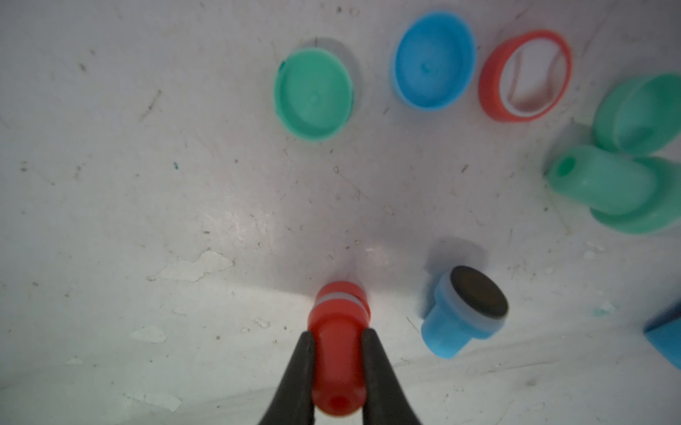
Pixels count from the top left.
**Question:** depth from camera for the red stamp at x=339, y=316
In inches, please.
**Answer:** The red stamp at x=339, y=316 sits about 3.5 inches away.

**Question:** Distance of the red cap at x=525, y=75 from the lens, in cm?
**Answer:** Its depth is about 7.9 centimeters.

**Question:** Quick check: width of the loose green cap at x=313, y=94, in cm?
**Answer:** Approximately 2.7 centimeters.

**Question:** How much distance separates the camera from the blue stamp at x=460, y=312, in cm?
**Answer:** I'd say 9.5 centimeters.

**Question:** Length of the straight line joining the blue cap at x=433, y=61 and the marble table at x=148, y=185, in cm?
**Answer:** approx 11.5 centimeters

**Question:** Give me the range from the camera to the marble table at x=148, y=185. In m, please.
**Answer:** The marble table at x=148, y=185 sits about 0.095 meters away.

